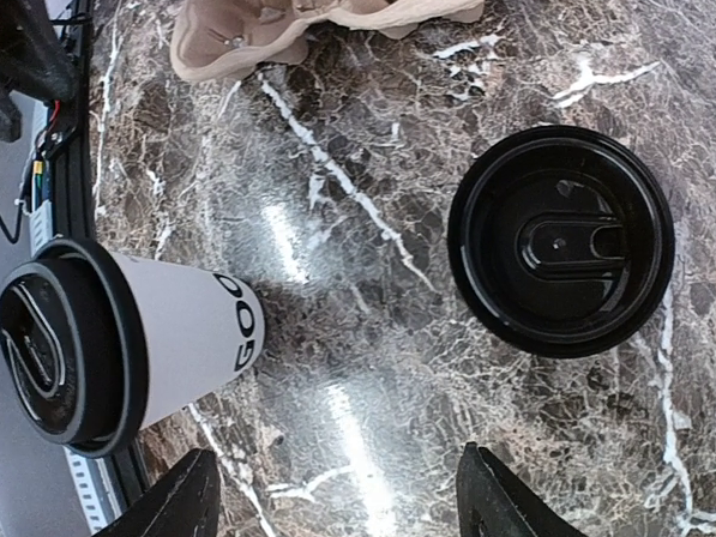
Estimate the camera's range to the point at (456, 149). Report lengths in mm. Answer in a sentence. It's roughly 201 millimeters from the lens.
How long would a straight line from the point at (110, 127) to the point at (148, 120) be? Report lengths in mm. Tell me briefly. Estimated: 58 millimeters.
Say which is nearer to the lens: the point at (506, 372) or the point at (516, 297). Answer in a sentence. The point at (516, 297) is closer.
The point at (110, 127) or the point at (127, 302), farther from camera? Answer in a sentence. The point at (110, 127) is further.
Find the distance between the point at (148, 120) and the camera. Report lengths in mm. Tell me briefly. Maybe 294 millimeters.
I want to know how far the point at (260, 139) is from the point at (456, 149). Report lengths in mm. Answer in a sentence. It's about 123 millimeters.
